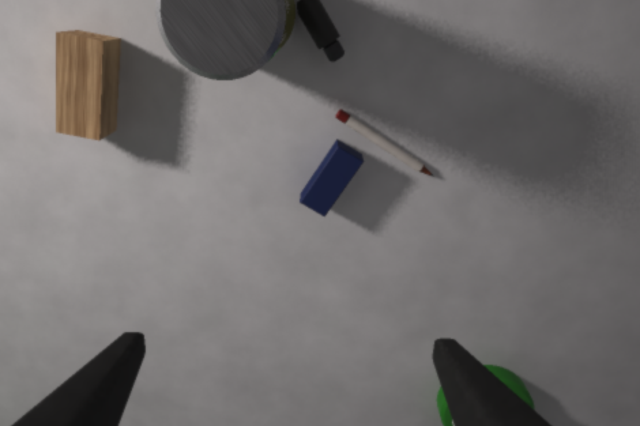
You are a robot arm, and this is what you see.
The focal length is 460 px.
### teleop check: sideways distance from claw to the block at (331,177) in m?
right 0.032

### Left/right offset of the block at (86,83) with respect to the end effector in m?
left 0.158

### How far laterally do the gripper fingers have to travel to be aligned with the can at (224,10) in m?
left 0.038

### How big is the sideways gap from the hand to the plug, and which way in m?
right 0.020

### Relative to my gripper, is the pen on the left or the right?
right

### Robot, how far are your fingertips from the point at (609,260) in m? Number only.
0.410

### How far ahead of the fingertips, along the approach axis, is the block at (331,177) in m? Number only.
0.259

